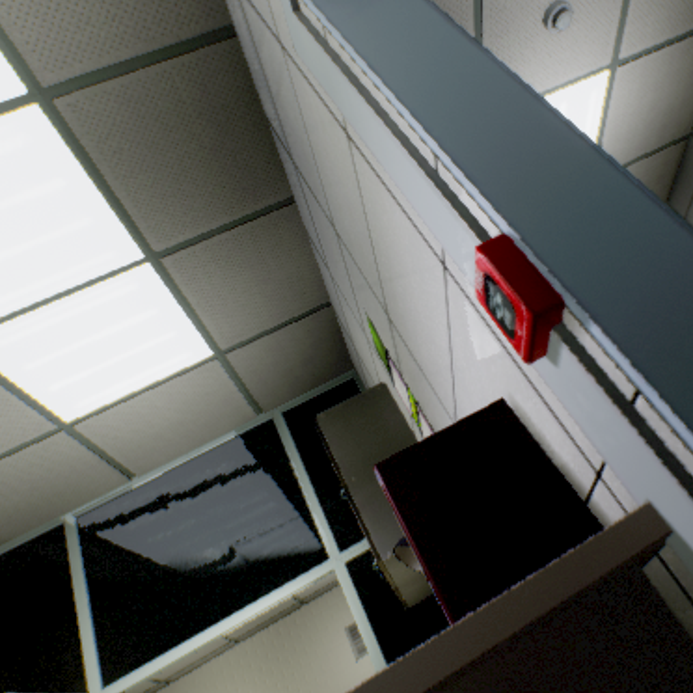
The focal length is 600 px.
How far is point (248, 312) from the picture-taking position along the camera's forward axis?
3883 millimetres

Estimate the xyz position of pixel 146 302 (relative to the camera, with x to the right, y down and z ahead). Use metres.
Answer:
(-1.09, -0.27, 3.49)

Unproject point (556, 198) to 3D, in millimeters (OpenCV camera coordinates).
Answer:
(303, -215, 812)

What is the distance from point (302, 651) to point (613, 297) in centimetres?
937

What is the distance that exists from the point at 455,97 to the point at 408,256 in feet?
1.63

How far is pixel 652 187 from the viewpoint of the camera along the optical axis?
4.70 meters

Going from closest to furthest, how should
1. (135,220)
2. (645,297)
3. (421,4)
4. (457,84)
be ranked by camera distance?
1. (645,297)
2. (457,84)
3. (421,4)
4. (135,220)

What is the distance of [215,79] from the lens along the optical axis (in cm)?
261

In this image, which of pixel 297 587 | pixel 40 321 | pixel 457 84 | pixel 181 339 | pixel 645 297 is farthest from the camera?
pixel 297 587

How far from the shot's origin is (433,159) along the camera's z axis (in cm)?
95

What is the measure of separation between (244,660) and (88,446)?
239 inches

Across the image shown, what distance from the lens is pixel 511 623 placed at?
0.71 meters

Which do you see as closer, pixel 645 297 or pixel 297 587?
pixel 645 297

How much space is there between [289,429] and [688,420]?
14.0ft

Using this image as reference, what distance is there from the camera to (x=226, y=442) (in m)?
4.85

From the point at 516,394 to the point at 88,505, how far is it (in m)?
4.37

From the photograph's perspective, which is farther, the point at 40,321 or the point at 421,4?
the point at 40,321

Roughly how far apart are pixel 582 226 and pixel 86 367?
3.44 metres

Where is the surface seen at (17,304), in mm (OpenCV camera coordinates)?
(-1596, -230, 3166)

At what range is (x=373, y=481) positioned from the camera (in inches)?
116

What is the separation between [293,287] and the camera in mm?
3874

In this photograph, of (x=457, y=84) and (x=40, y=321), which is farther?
(x=40, y=321)

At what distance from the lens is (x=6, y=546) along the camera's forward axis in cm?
473
